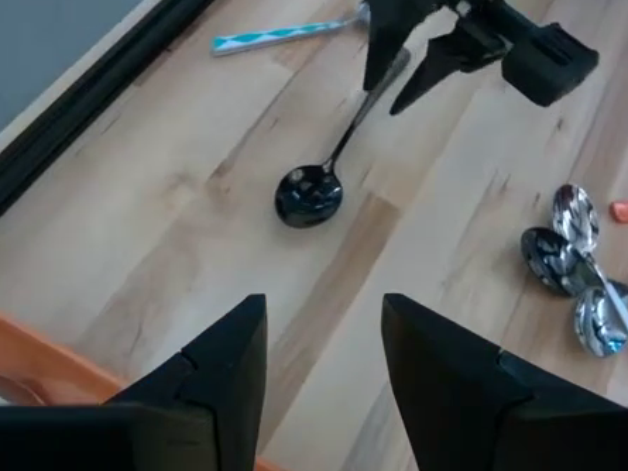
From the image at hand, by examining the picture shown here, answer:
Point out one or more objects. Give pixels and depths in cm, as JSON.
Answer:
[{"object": "light-blue-handled spoon", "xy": [287, 35], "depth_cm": 37.6}]

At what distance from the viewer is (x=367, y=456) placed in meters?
0.278

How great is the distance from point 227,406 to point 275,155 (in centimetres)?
29.0

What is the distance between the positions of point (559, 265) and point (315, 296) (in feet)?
0.553

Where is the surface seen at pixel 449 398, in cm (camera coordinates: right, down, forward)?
(2.1, 2.6, 7.4)

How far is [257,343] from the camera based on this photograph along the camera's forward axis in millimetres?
84

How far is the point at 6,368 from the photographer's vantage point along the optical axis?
25.7 cm

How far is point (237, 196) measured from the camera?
32.3 cm

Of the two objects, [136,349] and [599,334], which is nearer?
[136,349]

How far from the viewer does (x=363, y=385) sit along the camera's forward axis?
29.2 centimetres

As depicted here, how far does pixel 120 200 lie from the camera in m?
0.308

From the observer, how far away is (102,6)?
4.561 ft

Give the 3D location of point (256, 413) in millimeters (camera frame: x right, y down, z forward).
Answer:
(-11, 34, 87)

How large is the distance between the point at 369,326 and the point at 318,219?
3.11 inches

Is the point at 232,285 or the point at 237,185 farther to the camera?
the point at 237,185

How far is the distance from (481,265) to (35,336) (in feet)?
0.931

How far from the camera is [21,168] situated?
0.294 m

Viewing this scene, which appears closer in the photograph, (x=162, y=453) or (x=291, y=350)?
(x=162, y=453)
